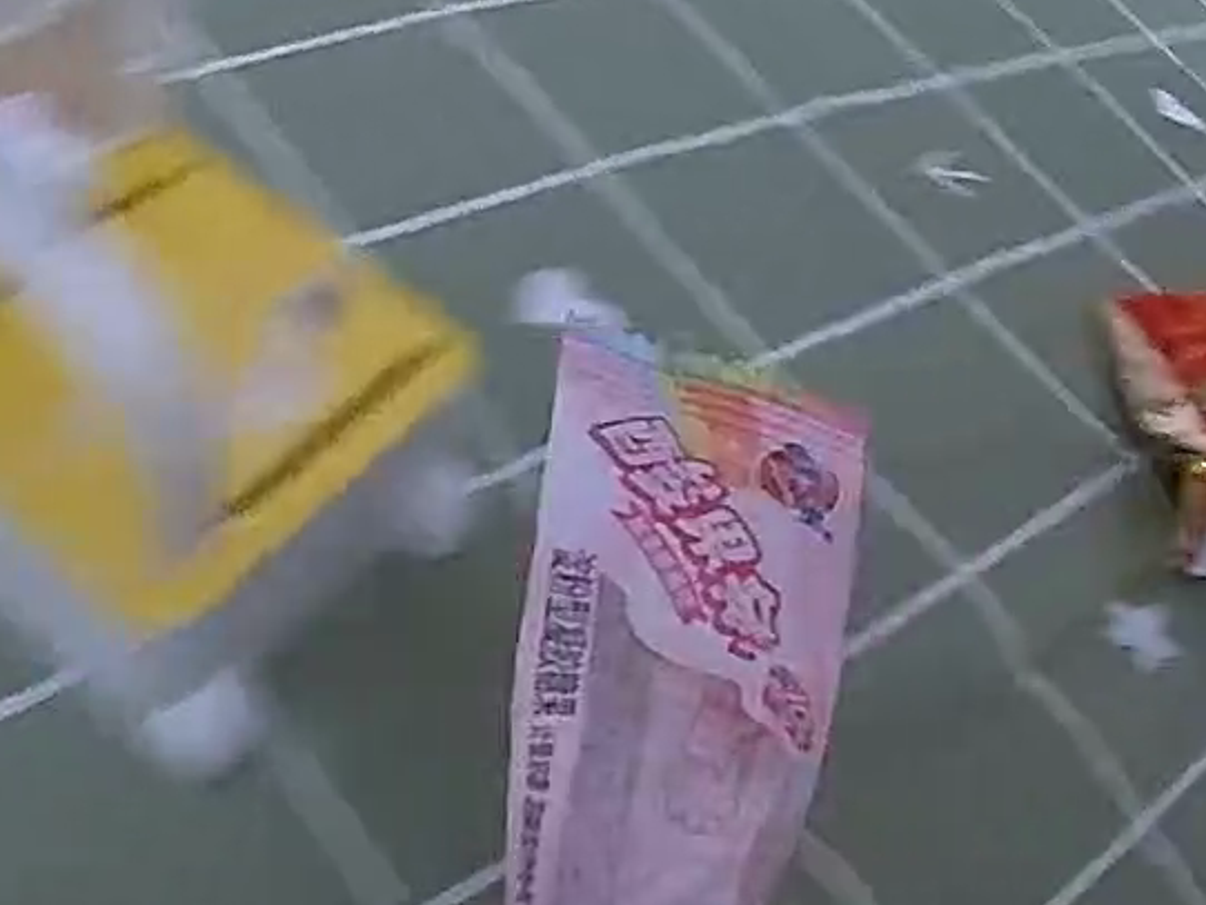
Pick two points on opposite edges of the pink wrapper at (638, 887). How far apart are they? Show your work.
Physical span ≈ 2.4 cm
Endpoints: (505, 874), (769, 901)
Apparent span = √((769 - 505)² + (901 - 874)²) = 265 px
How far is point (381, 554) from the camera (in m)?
0.18
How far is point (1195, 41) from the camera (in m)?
0.34
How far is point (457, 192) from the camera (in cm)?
21.3
